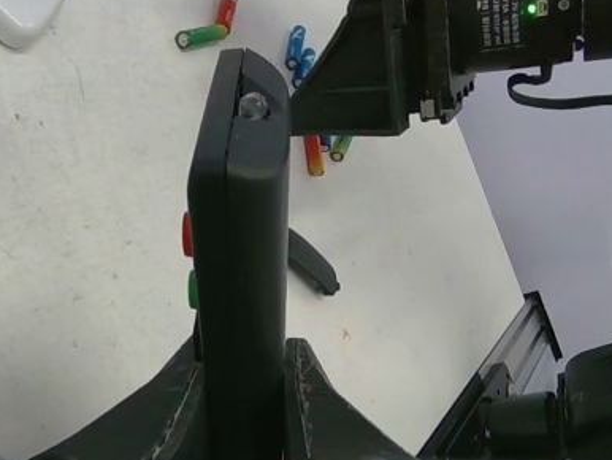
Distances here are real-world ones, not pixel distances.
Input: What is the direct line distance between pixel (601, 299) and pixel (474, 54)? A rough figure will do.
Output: Roughly 56 centimeters.
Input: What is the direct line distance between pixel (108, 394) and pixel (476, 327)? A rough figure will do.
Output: Roughly 44 centimeters.
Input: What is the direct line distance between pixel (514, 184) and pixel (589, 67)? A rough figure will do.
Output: Roughly 15 centimeters.
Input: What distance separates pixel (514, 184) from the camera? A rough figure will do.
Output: Roughly 79 centimeters.
